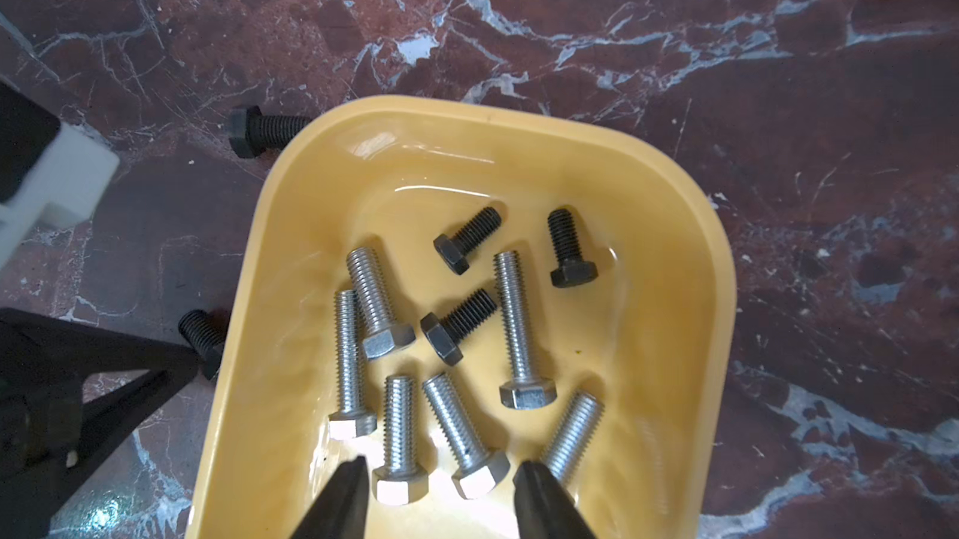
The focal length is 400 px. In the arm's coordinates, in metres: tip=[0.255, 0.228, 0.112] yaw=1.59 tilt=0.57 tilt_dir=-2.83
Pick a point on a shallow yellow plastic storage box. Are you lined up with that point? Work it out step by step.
Shallow yellow plastic storage box: pixel (692, 323)
Going straight down, the gripper lands at: (479, 377)
Offset right in the picture ≈ 0.074 m
Offset up in the picture ≈ 0.031 m
Picture right, in the arm's axes = (cos(yaw), sin(yaw)) = (cos(1.59), sin(1.59)) = (-0.019, 1.000)
Picture up, in the arm's axes = (-sin(yaw), cos(yaw)) = (-1.000, -0.019)
Move = offset right × picture right + offset up × picture up = 0.074 × (-0.019, 1.000) + 0.031 × (-1.000, -0.019) = (-0.032, 0.073) m
Target = tip + move = (0.255, 0.228) + (-0.032, 0.073) = (0.223, 0.301) m
Length of the move = √((-0.032)² + 0.073²) = 0.080 m
Lined up (within 0.02 m)? 0.080 ≥ 0.02, so no
